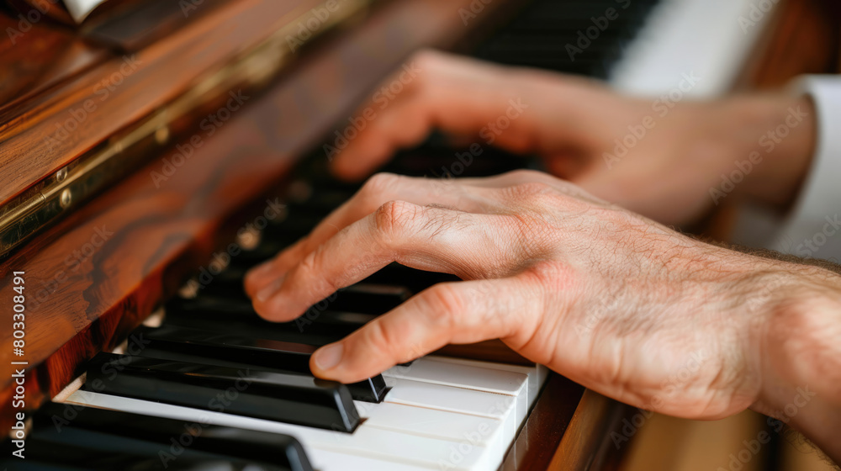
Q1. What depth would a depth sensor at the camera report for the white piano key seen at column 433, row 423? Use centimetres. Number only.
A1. 26.3

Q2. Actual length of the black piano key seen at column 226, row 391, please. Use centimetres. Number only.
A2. 9.0

